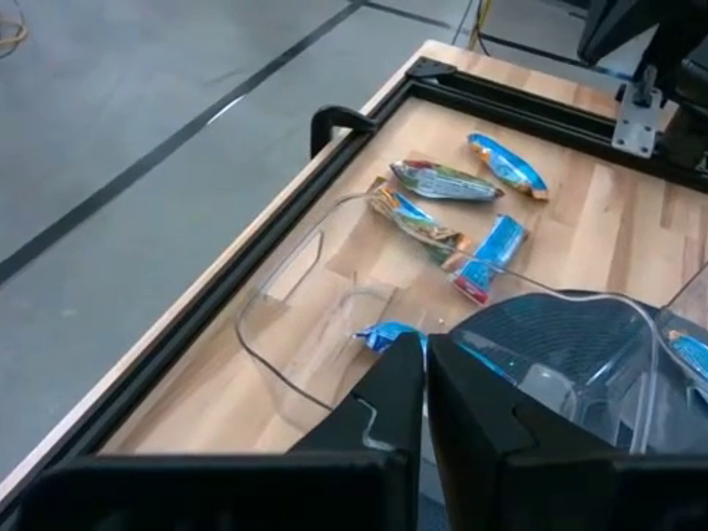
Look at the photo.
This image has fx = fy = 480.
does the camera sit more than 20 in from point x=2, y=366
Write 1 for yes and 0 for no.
1

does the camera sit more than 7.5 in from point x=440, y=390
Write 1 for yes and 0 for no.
0

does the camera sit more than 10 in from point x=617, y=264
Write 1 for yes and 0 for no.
1

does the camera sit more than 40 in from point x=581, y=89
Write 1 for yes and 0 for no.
0

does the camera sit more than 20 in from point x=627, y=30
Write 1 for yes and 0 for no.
0

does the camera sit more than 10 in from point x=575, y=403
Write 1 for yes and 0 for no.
1

